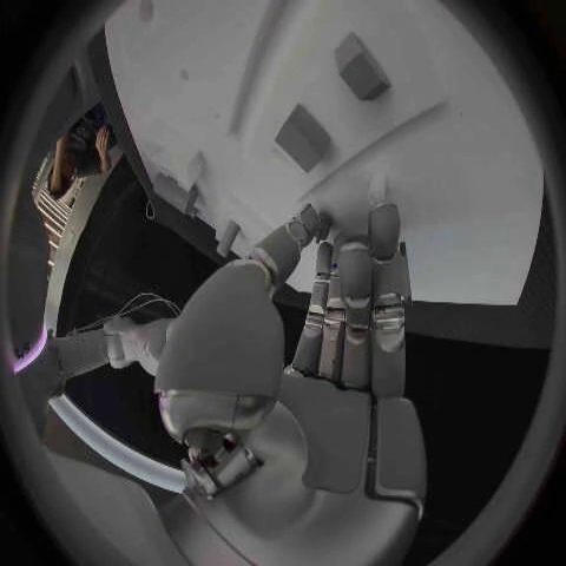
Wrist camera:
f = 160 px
(1) Which one's nearer, the surface at (176, 179) or the surface at (402, 199)?
Solution: the surface at (402, 199)
(2) How far is it from the surface at (421, 190) over to the surface at (231, 158)?
Solution: 5.6 inches
(3) what's the real distance the surface at (217, 142) to the surface at (243, 132)
Solution: 1.2 inches
